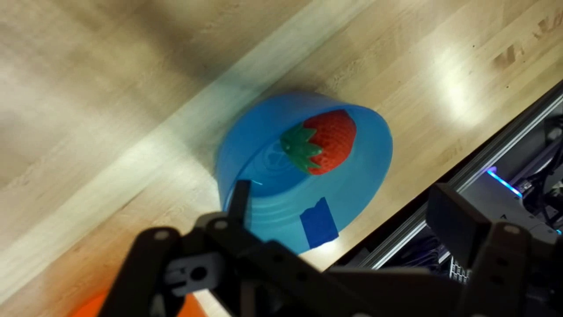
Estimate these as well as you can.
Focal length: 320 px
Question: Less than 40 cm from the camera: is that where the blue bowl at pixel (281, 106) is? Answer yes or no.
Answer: yes

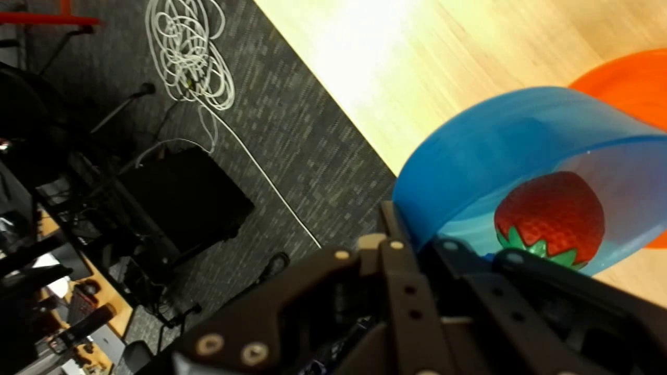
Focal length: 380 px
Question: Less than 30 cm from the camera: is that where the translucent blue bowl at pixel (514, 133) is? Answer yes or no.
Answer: yes

